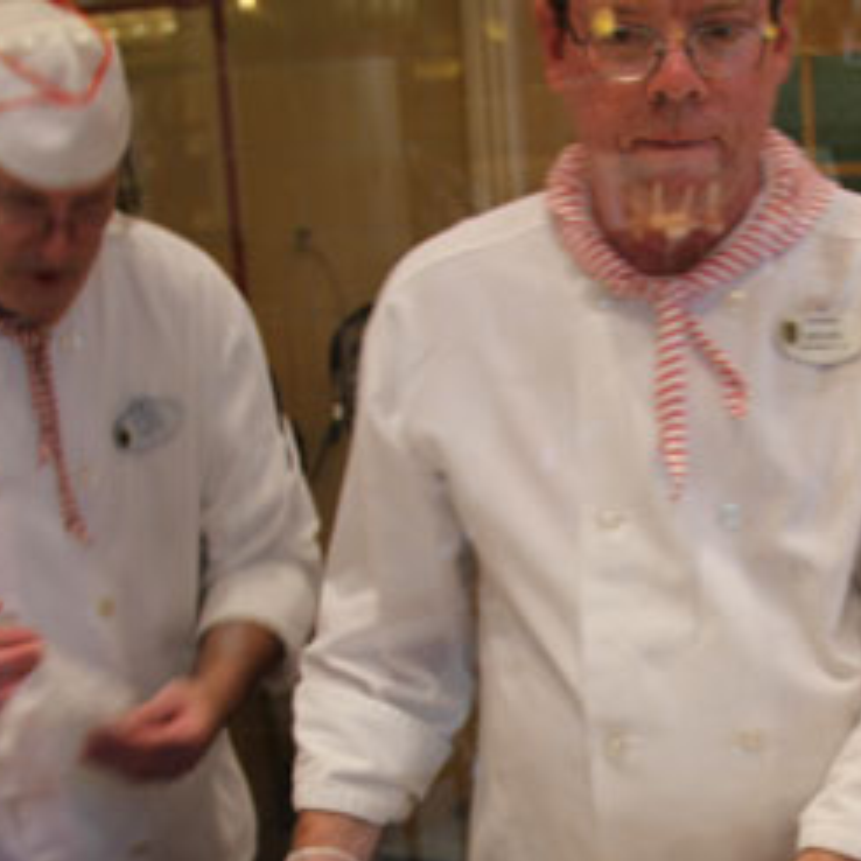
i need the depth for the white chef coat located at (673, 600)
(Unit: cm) 273
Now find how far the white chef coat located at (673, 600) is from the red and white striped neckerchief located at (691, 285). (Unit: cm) 25
